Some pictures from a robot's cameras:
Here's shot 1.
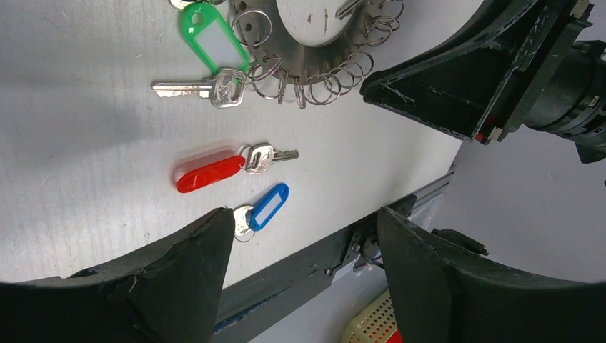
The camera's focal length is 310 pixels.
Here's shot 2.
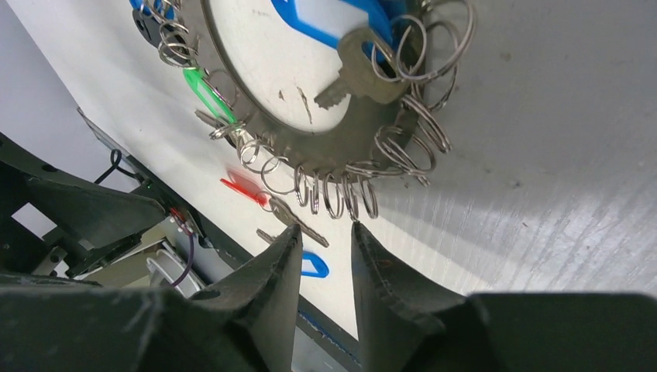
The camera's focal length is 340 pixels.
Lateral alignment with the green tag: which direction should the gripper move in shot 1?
left
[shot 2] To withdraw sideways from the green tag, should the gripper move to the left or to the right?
right
